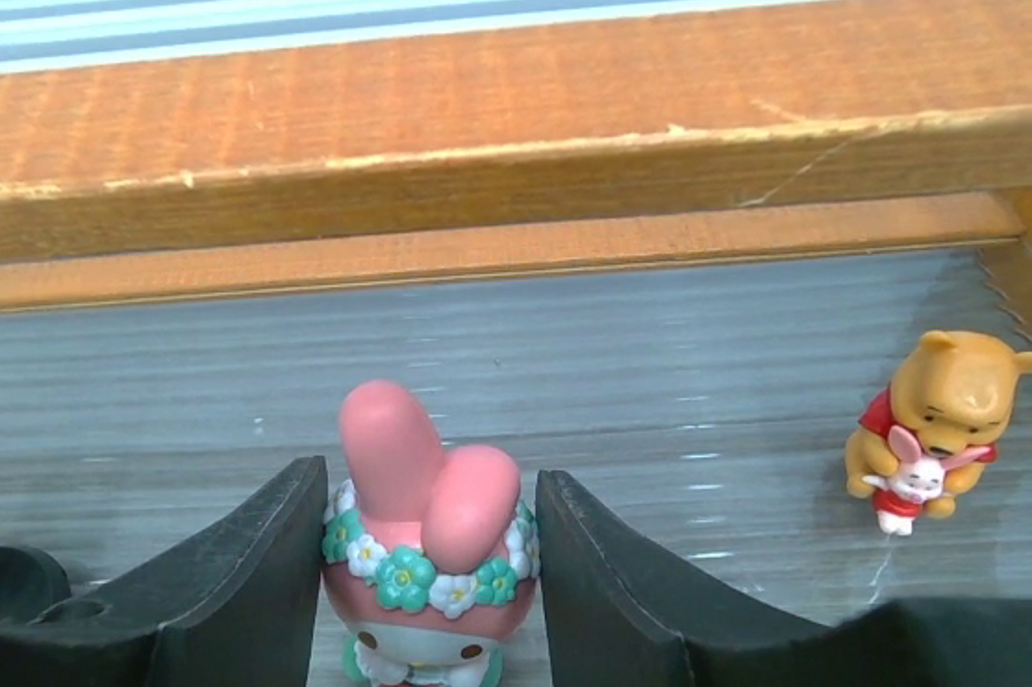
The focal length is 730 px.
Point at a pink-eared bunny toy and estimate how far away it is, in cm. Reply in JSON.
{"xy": [428, 534], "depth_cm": 12.2}
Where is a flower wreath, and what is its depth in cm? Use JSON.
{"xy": [404, 574], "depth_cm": 12.3}
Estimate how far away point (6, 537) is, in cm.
21.8
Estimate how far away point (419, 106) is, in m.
0.067
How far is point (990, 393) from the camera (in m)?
0.154
